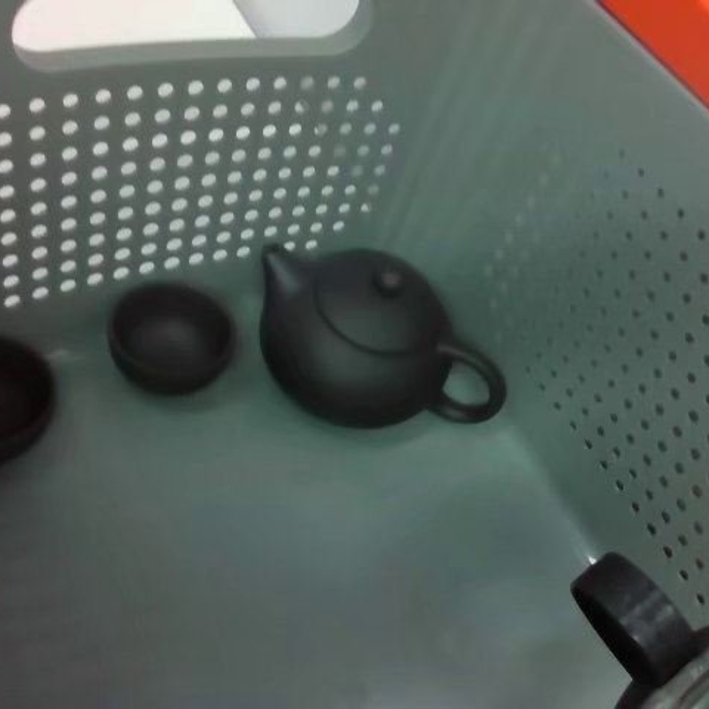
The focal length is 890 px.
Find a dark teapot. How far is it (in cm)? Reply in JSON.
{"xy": [359, 343], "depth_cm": 34.8}
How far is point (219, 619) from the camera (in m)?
0.309
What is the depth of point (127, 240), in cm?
33.3
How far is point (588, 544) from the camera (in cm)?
37.4
